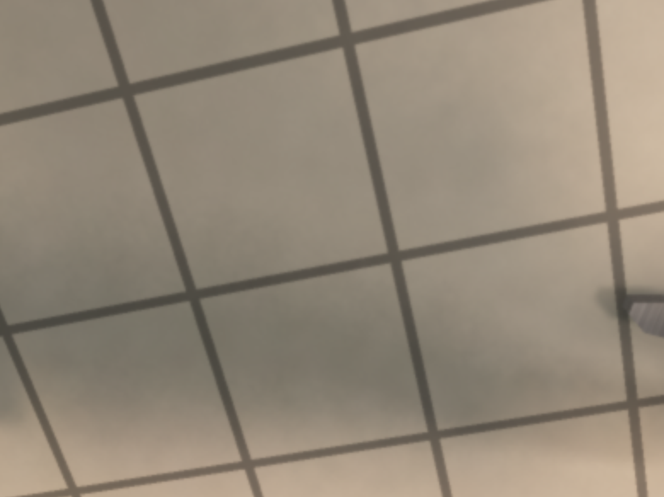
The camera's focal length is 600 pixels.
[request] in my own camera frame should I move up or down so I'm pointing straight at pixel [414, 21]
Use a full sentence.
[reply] In the gripper's camera frame, the direction toward pixel [414, 21] is up.
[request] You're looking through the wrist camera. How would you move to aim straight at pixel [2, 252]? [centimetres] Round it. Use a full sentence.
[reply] The lateral and vertical move bringing the gripper in line with pixel [2, 252] is 5 centimetres left and 3 centimetres up.
